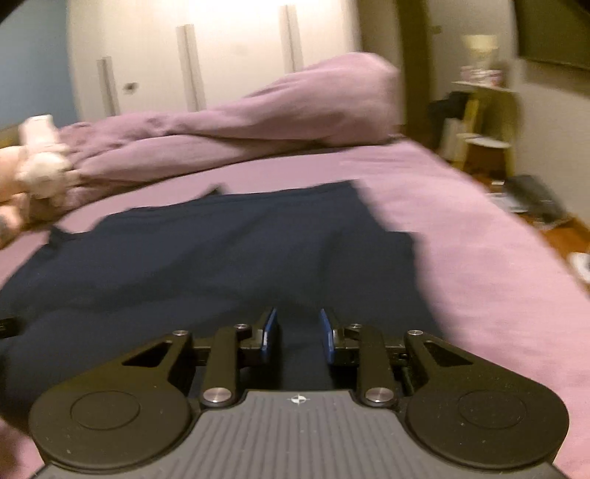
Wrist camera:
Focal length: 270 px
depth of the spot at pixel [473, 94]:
1375mm.
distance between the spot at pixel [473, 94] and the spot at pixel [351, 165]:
1637mm.
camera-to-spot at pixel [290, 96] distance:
573mm.
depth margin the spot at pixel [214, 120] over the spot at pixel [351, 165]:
90mm.
